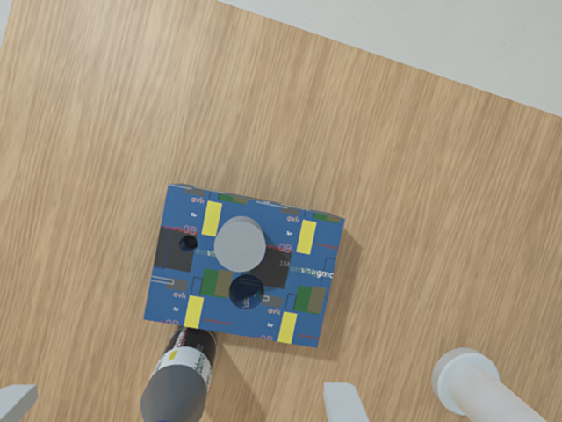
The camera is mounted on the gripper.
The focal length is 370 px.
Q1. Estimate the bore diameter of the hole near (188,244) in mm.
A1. 20 mm

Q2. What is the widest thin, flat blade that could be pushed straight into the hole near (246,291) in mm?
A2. 40 mm

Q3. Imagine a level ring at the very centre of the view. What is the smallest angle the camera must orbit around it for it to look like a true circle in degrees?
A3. 6°

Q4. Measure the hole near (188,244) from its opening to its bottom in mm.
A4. 30 mm

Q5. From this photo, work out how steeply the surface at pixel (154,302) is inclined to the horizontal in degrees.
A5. 0°

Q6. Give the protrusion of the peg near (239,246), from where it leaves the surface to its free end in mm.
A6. 54 mm

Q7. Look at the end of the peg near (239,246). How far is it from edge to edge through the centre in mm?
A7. 49 mm

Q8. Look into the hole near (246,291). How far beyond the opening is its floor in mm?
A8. 57 mm

